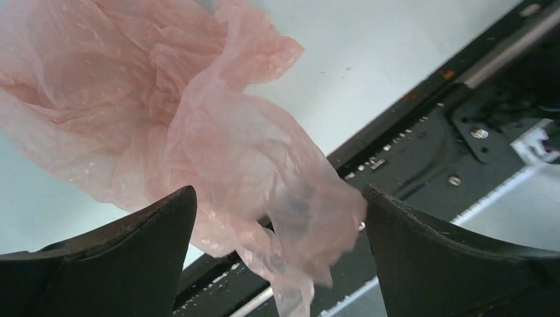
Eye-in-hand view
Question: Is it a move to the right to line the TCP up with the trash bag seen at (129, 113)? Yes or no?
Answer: no

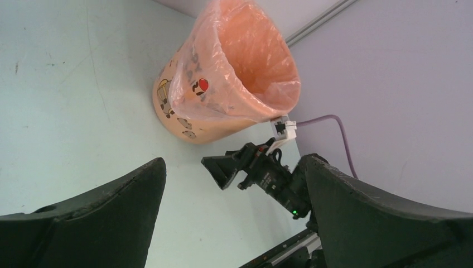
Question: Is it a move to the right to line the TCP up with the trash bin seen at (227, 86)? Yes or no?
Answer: no

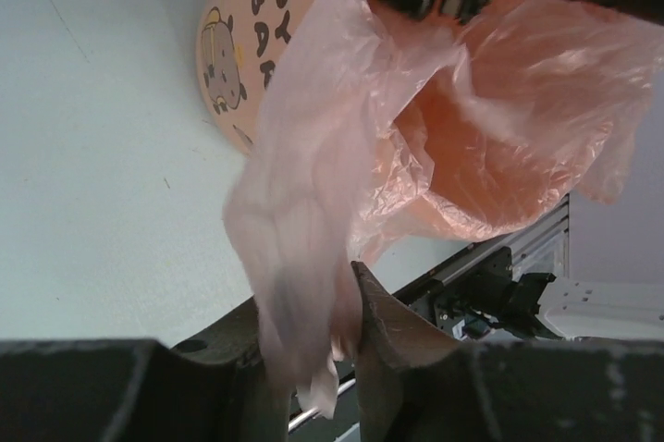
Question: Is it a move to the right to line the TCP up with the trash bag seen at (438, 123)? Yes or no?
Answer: yes

